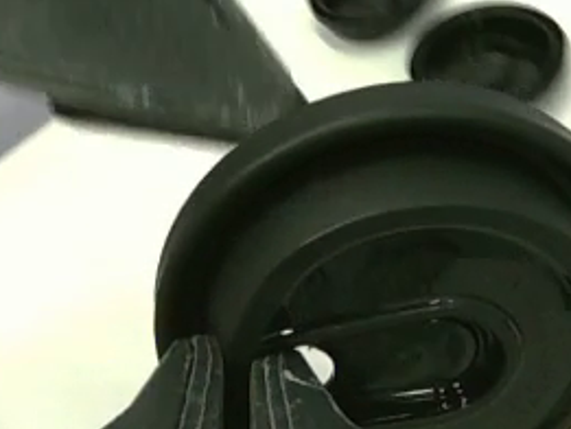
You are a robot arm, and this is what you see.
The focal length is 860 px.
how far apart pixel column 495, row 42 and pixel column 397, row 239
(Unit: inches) About 16.6 in apart.
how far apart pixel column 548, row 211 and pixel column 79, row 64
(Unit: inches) About 3.4 in apart.
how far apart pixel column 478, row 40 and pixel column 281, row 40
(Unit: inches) About 5.6 in apart.
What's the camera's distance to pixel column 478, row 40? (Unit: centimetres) It's about 52.8 cm away.
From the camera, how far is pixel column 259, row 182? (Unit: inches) Estimated at 5.1 in.
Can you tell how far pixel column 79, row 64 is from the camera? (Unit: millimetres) Around 159 mm.
